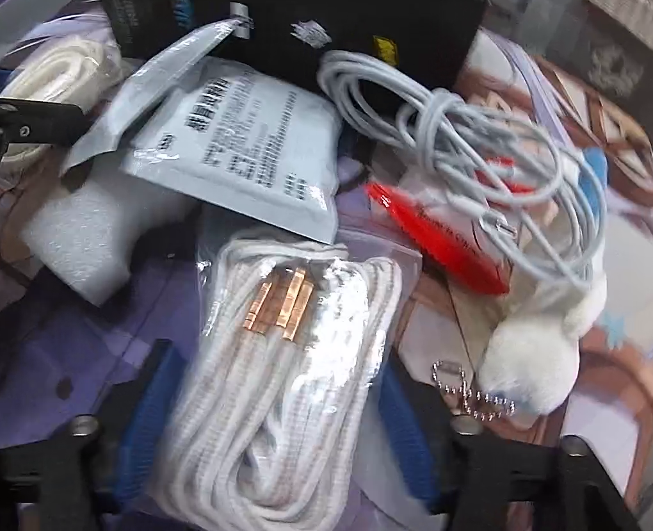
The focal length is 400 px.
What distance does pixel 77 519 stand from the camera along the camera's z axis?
0.147 ft

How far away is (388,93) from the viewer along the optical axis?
5.06 inches

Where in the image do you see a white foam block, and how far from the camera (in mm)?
(92, 234), 104 mm

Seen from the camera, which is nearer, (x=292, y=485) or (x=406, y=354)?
(x=292, y=485)

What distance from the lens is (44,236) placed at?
3.99 inches

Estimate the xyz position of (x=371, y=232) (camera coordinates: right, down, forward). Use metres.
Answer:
(0.016, -0.011, 0.139)

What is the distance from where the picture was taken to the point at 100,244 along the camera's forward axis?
0.103m

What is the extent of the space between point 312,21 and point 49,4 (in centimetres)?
29.9

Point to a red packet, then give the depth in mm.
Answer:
(440, 237), 129 mm

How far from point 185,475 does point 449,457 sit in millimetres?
64

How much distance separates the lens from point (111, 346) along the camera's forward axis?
0.369 ft

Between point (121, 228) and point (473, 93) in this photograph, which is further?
point (473, 93)

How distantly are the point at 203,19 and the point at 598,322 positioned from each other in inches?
7.87

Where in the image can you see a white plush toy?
(536, 352)

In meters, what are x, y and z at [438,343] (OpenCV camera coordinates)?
(0.038, 0.026, 0.128)

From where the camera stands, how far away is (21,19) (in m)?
0.210

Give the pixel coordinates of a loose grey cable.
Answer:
(459, 141)

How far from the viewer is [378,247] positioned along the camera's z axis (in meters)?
0.137

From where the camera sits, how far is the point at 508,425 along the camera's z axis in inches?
4.68

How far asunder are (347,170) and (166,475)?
121 mm
